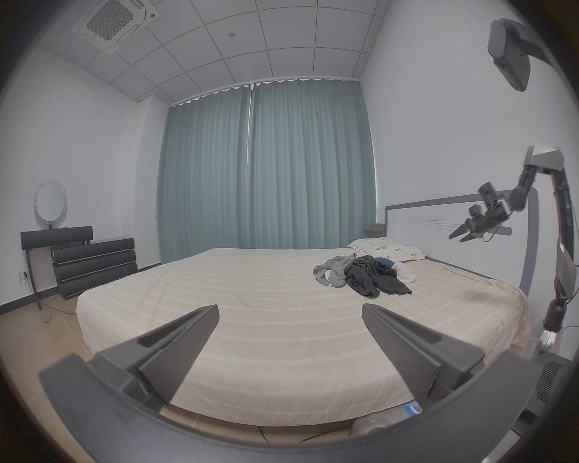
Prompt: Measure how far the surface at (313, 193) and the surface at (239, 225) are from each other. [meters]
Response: Roughly 1.05 m.

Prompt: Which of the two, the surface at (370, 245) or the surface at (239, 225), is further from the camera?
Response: The surface at (239, 225).

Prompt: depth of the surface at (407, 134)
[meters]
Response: Roughly 1.06 m.

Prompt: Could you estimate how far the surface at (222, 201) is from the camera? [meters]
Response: Roughly 2.00 m.

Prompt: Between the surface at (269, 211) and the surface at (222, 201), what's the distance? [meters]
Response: Roughly 0.67 m.

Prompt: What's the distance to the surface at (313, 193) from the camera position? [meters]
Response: Roughly 1.91 m.

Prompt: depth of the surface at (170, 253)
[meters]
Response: Roughly 2.14 m.

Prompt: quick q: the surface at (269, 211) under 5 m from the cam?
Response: Yes.

